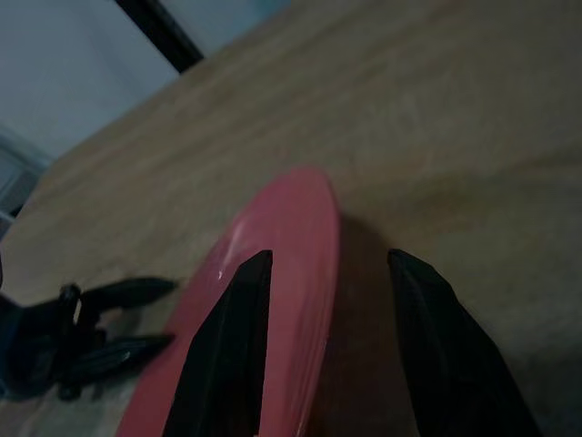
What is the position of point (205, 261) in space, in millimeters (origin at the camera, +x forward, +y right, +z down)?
(263, -60, 36)

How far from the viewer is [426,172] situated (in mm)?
209

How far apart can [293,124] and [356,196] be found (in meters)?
0.130

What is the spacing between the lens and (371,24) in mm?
368

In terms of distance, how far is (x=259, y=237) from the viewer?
235mm

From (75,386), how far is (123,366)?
0.034 m

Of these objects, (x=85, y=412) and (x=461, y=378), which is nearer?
(x=461, y=378)

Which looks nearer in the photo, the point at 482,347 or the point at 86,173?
the point at 482,347

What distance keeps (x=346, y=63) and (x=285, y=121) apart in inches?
3.19

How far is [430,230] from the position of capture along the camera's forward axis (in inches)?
7.32

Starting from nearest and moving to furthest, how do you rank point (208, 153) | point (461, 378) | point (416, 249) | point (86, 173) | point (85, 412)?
point (461, 378)
point (416, 249)
point (85, 412)
point (208, 153)
point (86, 173)

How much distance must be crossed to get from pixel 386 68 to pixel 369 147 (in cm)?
9.3

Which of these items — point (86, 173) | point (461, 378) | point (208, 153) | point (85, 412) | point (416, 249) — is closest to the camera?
point (461, 378)

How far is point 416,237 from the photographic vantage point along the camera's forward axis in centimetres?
18.8

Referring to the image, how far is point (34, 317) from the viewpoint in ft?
0.847

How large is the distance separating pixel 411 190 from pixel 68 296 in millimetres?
254

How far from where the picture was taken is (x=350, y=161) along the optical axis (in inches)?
10.03

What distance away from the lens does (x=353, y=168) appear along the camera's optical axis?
24.8cm

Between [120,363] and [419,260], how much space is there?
0.220 meters

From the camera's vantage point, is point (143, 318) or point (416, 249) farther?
point (143, 318)

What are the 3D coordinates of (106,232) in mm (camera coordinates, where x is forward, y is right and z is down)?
(429, -214, 26)

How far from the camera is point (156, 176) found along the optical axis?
0.445 m

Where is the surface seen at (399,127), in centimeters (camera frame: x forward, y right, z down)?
(24.7, 7.4, -5.6)
